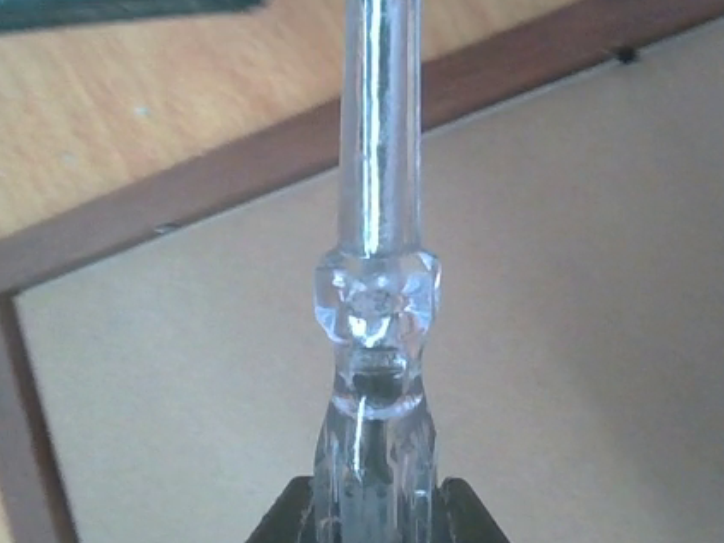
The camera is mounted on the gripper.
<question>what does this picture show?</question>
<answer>a close-up of a transparent screwdriver-like tool in front of a brown board with a dark wooden frame.</answer>
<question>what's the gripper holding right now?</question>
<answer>it looks like it's holding a clear plastic tool, maybe a tester screwdriver.</answer>
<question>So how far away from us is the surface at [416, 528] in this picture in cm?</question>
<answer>About 7.3 centimetres.</answer>
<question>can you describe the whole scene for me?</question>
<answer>a clear, see-through tool with a long shaft and a faceted collar runs down the middle of the view, with dark gripper fingers at the bottom. behind it is a flat brownish board with a dark wooden frame along its edges. a lighter wood-grain surface shows at the top left, along with part of a dark green object.</answer>
